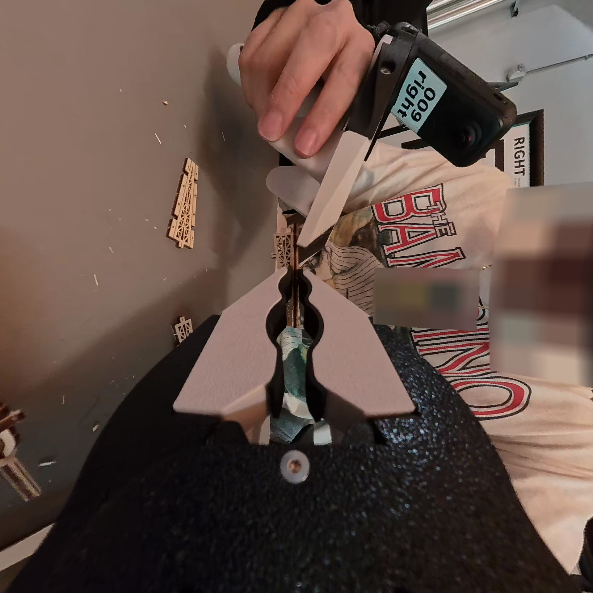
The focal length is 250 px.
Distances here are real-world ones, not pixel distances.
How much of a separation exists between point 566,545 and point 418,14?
3.925ft

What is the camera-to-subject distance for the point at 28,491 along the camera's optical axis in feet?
0.276

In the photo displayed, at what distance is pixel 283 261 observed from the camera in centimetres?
14.6

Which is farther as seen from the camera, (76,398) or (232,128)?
(232,128)

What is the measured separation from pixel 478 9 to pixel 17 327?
4419 mm

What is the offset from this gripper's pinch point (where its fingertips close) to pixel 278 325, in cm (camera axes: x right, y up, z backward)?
(-0.7, -2.6, 5.1)

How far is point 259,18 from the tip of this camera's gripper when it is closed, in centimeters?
17.7

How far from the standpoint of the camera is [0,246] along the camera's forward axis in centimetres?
8.5

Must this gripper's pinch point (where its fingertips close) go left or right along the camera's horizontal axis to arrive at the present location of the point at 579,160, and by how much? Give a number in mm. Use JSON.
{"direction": "right", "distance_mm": 2750}

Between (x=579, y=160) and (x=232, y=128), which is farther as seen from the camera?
(x=579, y=160)

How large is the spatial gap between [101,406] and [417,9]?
3.780 feet

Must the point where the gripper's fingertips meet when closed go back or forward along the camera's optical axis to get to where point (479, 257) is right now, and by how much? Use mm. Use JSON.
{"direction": "forward", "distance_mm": 202}

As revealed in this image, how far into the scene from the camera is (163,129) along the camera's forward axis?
0.151 metres

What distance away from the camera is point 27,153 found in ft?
0.304

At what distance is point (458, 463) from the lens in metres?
0.054

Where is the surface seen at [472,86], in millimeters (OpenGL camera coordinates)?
(117, 140, -166)

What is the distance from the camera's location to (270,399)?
0.231 feet

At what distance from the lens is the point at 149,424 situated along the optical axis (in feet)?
0.200

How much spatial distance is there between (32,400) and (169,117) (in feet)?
0.535

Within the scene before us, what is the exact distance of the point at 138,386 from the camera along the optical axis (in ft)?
0.234

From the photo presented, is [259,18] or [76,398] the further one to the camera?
[259,18]

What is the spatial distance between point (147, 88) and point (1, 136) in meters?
0.086

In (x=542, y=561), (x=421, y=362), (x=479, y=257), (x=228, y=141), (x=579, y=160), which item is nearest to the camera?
(x=542, y=561)

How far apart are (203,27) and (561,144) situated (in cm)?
376.7

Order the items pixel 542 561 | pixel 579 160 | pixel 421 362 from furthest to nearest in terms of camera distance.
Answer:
pixel 579 160 > pixel 421 362 > pixel 542 561

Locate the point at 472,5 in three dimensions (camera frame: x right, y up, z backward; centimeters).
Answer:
(185.1, 306.9, -262.3)

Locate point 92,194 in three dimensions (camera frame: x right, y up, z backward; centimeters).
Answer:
(-9.2, 4.6, -11.2)
